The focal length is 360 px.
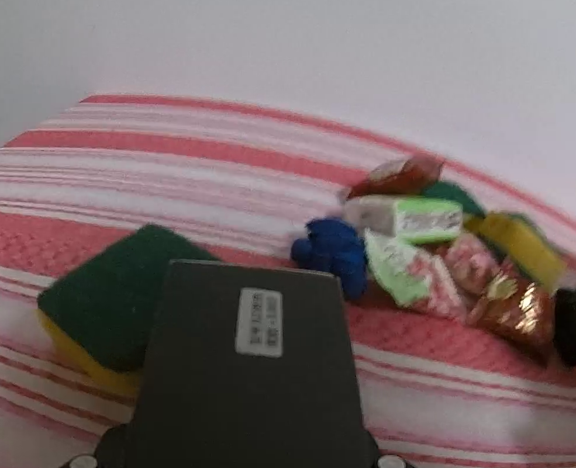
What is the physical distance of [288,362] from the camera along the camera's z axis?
8.6 centimetres

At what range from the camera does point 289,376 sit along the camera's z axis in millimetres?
83

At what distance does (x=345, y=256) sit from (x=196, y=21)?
0.425 metres

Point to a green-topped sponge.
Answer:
(113, 299)

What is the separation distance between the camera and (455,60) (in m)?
0.435

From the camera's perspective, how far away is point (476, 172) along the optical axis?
488 millimetres

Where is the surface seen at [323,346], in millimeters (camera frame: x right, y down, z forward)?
(10, 30, 93)

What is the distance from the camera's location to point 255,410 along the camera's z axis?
7.4 centimetres

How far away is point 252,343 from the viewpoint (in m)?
0.089

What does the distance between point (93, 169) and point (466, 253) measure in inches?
10.87

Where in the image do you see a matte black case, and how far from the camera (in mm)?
(242, 433), 69 mm

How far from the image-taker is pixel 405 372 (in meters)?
0.149

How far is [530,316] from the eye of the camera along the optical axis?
173 millimetres

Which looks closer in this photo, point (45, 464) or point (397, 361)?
point (45, 464)

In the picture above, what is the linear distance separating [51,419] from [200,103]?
1.426 ft

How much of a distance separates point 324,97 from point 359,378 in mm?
432

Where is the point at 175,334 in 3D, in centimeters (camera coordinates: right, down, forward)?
(-2.9, 2.6, 8.7)

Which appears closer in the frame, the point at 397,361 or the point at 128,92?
the point at 397,361

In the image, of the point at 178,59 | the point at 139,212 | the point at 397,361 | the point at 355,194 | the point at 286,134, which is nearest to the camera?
the point at 397,361
